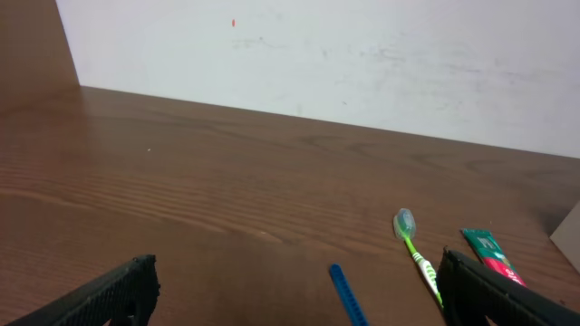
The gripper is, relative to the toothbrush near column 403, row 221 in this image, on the left.
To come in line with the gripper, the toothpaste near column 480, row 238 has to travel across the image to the left.
